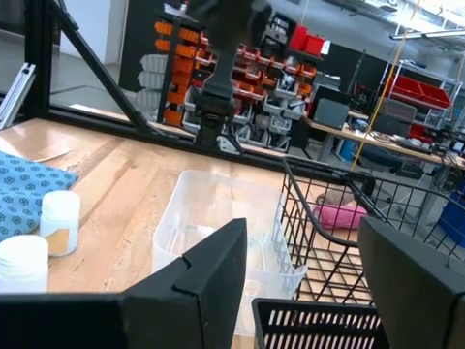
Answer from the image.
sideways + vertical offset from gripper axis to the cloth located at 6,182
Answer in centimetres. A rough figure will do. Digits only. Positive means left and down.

(+32, +8)

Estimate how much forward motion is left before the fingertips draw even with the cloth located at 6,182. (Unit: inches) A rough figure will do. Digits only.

10

